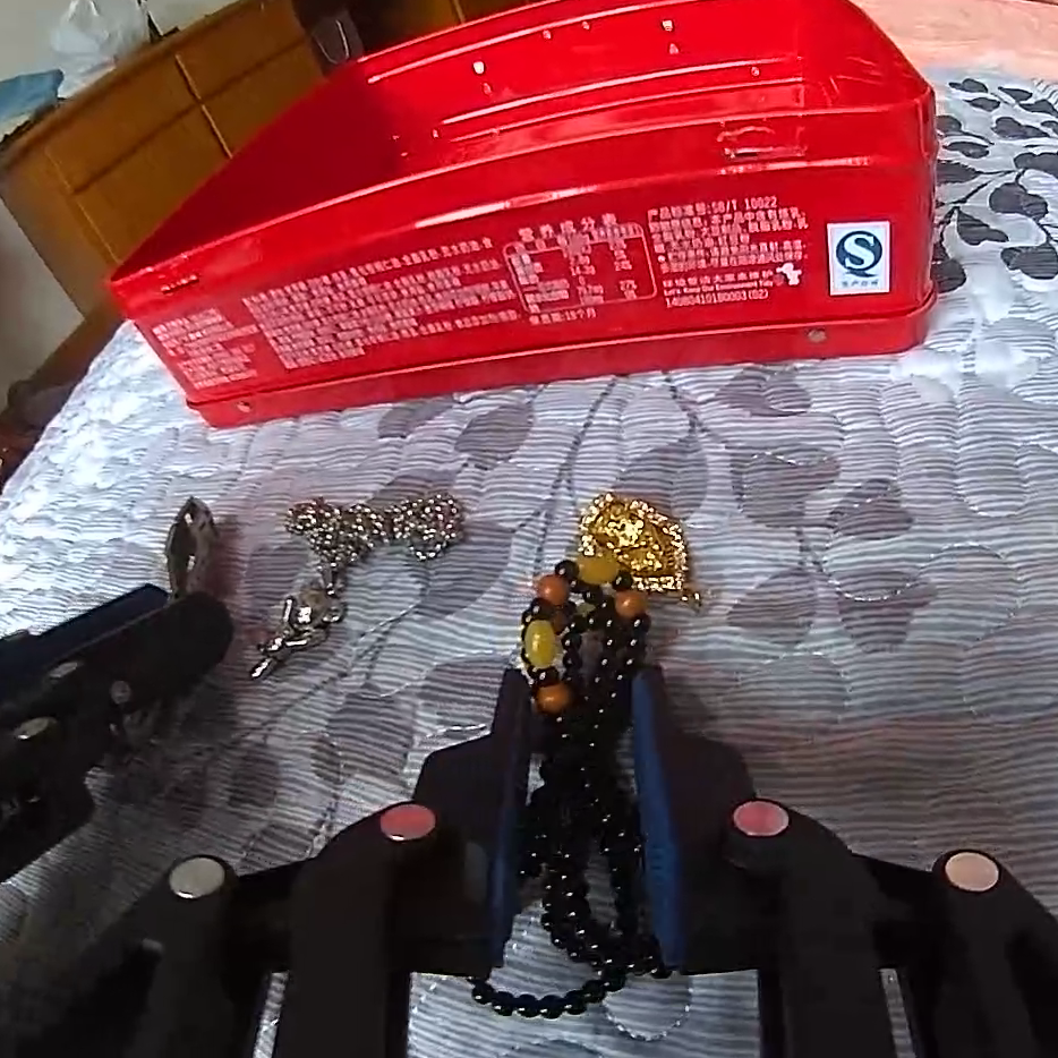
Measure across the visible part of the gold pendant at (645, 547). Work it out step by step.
Real size ≈ 2.5 cm
Edges: (582, 511), (687, 571)
Size in the image = √((687 - 582)² + (571 - 511)²) = 121 px
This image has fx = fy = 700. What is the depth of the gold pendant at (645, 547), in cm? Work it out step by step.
Depth = focal length · real size / size in the image = 700 · 2.5 / 121 = 14.5 cm
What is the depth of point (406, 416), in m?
0.199
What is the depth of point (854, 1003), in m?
0.049
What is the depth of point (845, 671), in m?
0.118
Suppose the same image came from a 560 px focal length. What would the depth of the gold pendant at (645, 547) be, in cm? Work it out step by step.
Depth = focal length · real size / size in the image = 560 · 2.5 / 121 = 11.6 cm
